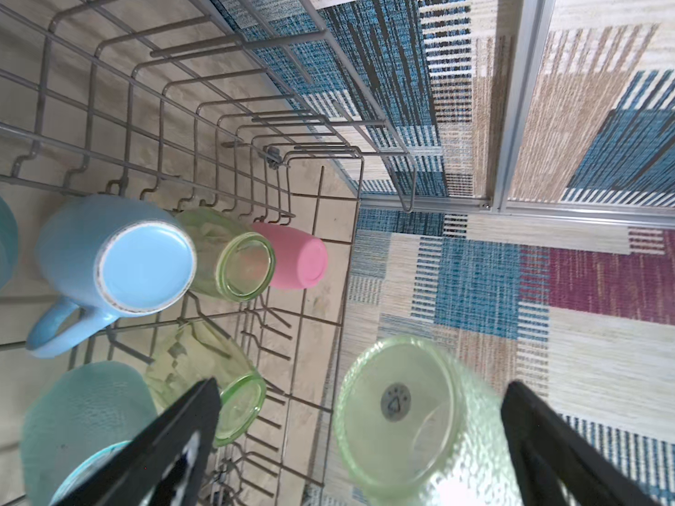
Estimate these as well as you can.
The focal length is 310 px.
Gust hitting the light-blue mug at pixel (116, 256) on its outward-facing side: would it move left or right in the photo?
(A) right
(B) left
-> (A)
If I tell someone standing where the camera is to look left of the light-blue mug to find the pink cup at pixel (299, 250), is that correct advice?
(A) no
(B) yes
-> (A)
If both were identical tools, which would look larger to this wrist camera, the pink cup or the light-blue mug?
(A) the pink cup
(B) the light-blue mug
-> (B)
